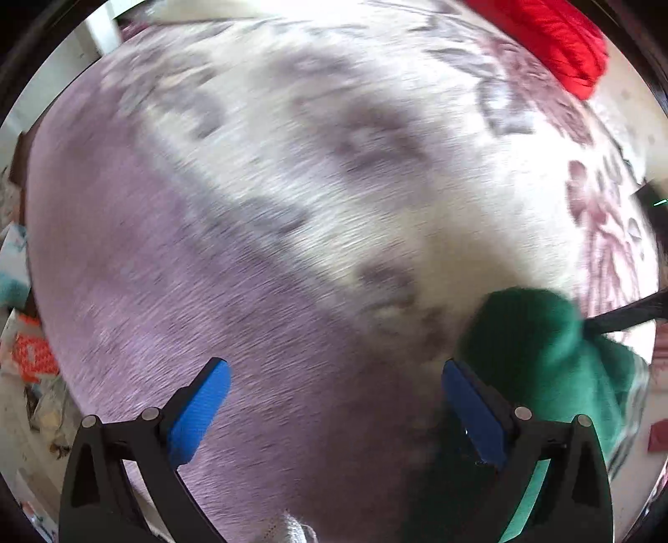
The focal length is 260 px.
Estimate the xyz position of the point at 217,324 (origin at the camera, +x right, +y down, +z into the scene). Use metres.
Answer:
(-0.078, 0.027, 0.154)

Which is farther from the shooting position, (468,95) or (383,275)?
(468,95)

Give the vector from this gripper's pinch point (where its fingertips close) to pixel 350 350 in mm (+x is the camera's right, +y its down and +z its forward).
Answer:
(10, 9, 33)

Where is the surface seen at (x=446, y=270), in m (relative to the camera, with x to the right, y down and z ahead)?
(0.085, -0.011, 0.182)

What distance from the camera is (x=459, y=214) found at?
193mm

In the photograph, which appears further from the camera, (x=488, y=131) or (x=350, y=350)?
(x=488, y=131)

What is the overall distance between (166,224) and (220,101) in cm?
13.4

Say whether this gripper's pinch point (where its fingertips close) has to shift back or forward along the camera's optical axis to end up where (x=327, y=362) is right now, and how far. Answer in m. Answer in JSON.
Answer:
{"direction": "forward", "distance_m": 0.030}

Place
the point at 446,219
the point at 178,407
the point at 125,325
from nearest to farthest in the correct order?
the point at 178,407
the point at 125,325
the point at 446,219

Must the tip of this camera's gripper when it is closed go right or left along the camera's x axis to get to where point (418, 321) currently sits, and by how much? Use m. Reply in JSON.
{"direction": "right", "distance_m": 0.059}

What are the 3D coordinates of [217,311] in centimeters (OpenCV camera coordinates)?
(-7.8, 1.8, 15.5)

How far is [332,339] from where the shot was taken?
163 mm

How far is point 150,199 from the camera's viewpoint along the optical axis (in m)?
0.159

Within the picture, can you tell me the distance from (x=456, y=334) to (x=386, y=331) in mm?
58

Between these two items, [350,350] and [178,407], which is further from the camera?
[350,350]

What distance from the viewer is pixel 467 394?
83mm

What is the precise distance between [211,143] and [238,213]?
77 millimetres

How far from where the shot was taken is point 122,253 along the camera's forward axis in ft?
0.493

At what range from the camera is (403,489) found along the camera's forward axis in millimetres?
151

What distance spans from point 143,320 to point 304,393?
128mm

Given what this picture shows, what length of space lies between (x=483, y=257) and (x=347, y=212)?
12.1cm

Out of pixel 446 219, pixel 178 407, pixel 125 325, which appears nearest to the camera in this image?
pixel 178 407

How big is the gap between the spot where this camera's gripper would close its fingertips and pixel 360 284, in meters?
0.055

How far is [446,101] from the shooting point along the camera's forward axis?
0.724 feet

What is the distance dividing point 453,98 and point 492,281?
0.224m

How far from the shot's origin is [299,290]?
0.540 feet

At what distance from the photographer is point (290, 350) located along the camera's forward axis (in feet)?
0.518
